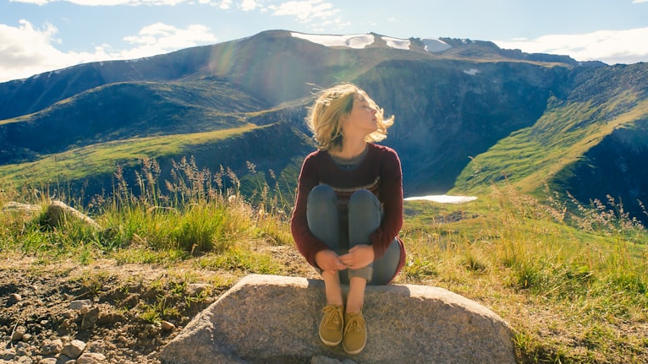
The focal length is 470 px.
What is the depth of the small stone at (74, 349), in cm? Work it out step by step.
Opposite edges: (64, 344), (82, 353)
Physical size ≈ 14.9 cm
Size in the image = √((82 − 64)² + (353 − 344)²) = 20 px
Distance from the camera = focal length × physical size / size in the image = 470 × 14.9 / 20 = 350.1 cm
